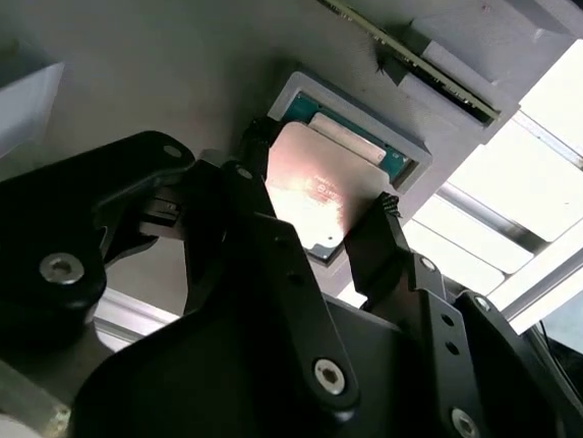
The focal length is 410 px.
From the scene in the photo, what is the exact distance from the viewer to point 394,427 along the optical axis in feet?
0.22

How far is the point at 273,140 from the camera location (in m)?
0.13

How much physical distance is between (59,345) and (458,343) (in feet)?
0.25

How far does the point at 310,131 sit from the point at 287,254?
0.06 meters

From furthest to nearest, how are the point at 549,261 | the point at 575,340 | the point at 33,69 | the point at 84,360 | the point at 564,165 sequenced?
the point at 575,340 → the point at 549,261 → the point at 564,165 → the point at 33,69 → the point at 84,360

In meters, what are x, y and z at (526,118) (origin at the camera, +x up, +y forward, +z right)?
(0.038, 0.151, 0.088)

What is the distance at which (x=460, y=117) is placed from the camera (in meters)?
0.12

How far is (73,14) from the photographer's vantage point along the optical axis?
4.92 inches

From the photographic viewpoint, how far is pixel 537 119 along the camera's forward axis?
152 millimetres

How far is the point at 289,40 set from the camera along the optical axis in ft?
0.42

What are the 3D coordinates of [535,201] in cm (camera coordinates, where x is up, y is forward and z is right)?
(0.8, 17.2, 10.4)

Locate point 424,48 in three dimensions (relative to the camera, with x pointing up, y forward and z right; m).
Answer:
(0.047, 0.110, 0.037)

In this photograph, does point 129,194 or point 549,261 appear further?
point 549,261

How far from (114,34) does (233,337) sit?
0.11 metres

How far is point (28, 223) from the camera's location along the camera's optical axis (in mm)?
68

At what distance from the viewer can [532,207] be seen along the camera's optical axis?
0.571 feet

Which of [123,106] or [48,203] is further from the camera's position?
[123,106]

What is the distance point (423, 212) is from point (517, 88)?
0.06 meters

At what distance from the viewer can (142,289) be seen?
0.633 feet

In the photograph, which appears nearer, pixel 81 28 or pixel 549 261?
pixel 81 28

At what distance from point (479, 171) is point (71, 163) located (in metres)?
0.15

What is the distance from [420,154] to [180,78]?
87 millimetres

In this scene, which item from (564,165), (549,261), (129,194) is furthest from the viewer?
(549,261)
